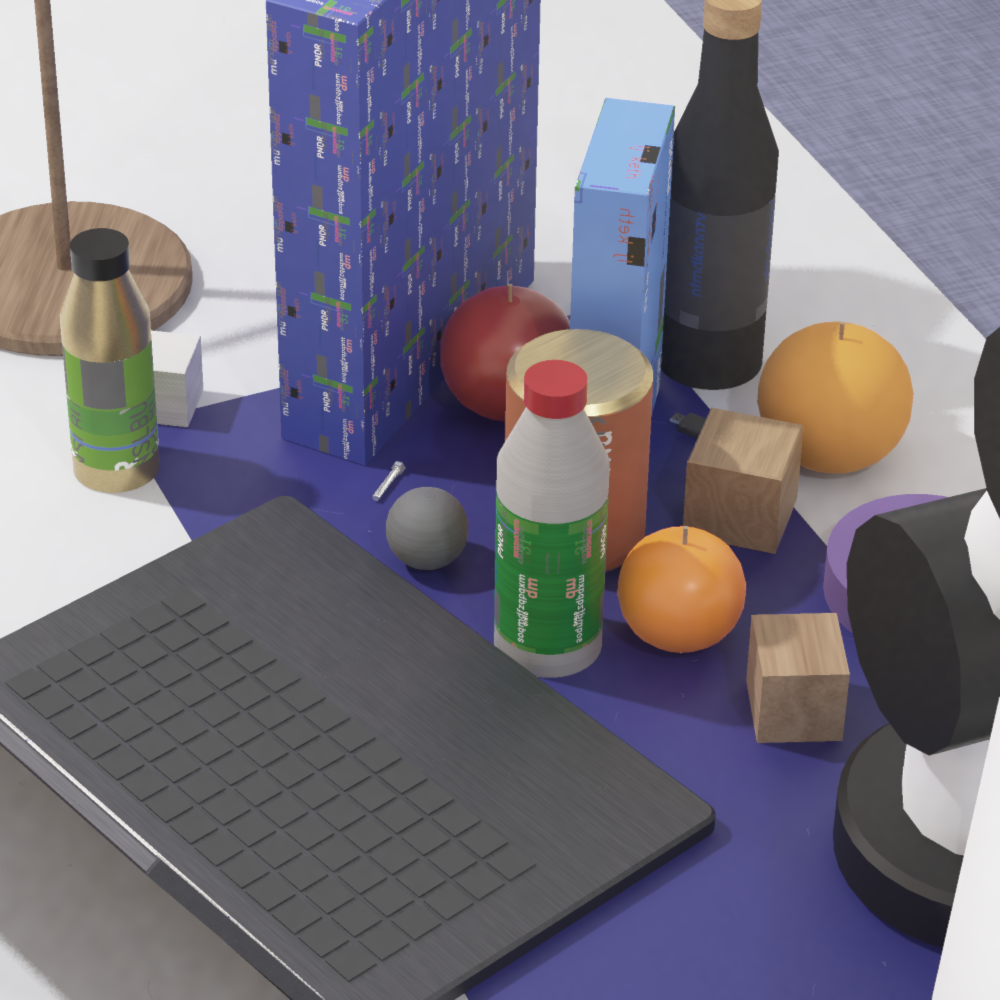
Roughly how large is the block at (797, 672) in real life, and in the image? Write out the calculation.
Real size ≈ 6.2 cm
Edges: (796, 614), (799, 741)
Size in the image = √((799 - 796)² + (741 - 614)²) = 127 px
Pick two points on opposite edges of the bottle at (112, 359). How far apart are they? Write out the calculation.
Real size ≈ 4.5 cm
Edges: (64, 363), (152, 357)
Size in the image = √((152 - 64)² + (363 - 357)²) = 88 px
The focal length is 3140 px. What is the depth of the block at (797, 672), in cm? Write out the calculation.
Depth = focal length × real size / size in the image = 3140 × 6.2 / 127 = 153.3 cm
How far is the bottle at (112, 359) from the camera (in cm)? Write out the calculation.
Depth = focal length × real size / size in the image = 3140 × 4.5 / 88 = 160.6 cm
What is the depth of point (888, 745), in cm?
147.0
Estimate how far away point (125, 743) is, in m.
1.498
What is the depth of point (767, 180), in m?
1.681
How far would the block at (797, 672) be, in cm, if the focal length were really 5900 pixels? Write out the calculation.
Depth = focal length × real size / size in the image = 5900 × 6.2 / 127 = 288.0 cm
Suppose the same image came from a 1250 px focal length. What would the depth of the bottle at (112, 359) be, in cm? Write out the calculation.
Depth = focal length × real size / size in the image = 1250 × 4.5 / 88 = 63.9 cm
